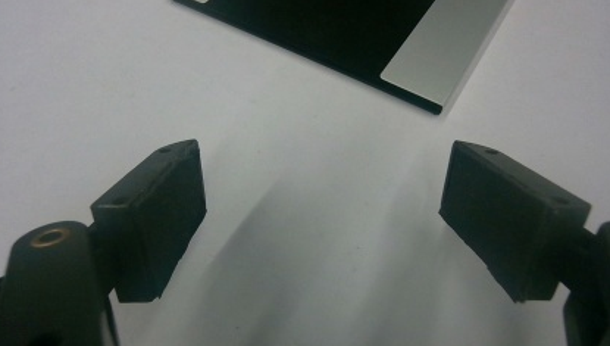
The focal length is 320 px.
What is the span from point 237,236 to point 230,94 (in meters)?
0.066

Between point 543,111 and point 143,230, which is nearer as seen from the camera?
point 143,230

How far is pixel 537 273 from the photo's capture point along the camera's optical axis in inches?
2.70

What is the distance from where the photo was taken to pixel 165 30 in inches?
6.59

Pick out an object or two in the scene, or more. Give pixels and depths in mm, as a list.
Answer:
- black sheet (338, 25): 155 mm

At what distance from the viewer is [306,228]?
11.2cm

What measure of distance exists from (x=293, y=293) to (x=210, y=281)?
0.092ft

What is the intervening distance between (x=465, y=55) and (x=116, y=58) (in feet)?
0.554

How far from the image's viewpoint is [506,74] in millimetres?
139

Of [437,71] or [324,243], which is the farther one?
[437,71]

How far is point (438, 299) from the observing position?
0.099 meters

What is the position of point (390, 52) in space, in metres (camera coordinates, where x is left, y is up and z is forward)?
(-0.039, 0.055, 0.146)

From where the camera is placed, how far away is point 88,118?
0.142 metres

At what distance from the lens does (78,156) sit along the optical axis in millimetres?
133

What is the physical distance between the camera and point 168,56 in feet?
0.517

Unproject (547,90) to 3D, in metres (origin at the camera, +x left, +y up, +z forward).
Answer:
(-0.103, 0.035, 0.134)
